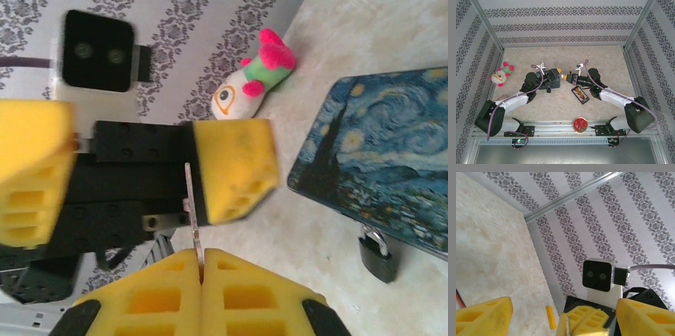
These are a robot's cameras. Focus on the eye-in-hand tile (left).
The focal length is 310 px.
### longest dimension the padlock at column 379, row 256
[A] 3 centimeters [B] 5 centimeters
[B]

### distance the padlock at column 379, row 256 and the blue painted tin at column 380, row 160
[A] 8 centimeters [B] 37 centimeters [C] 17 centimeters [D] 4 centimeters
[A]

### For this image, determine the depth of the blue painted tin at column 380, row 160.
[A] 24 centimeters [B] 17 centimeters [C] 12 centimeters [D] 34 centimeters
[A]

